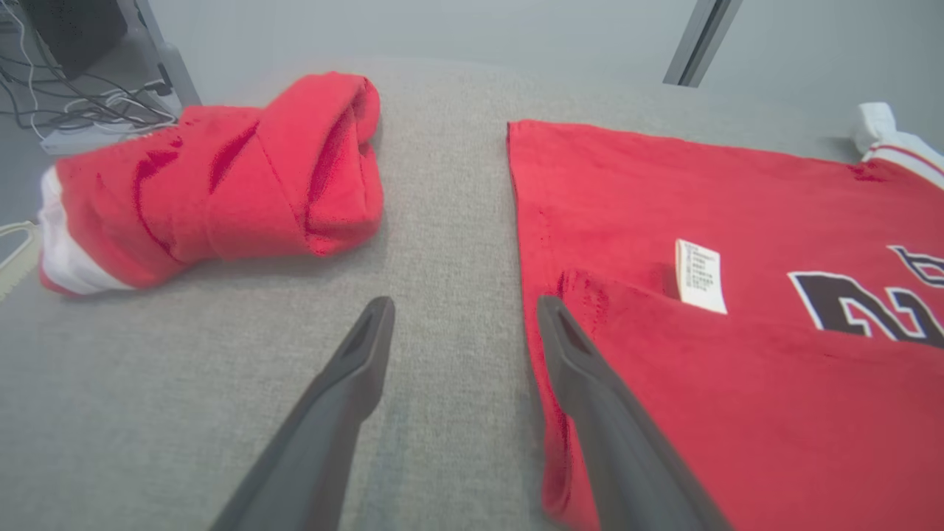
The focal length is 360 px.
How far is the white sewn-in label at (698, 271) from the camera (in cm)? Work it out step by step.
Actual size: about 2.9 cm
Endpoints: (695, 244), (703, 307)
Size in the image = sqrt((703 - 695)^2 + (307 - 244)^2) = 64 px
Distance from the camera = focal length * actual size / size in the image = 360 * 2.9 / 64 = 16.3 cm
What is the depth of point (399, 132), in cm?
24.6
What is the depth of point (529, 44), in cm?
59.7
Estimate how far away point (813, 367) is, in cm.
14.8
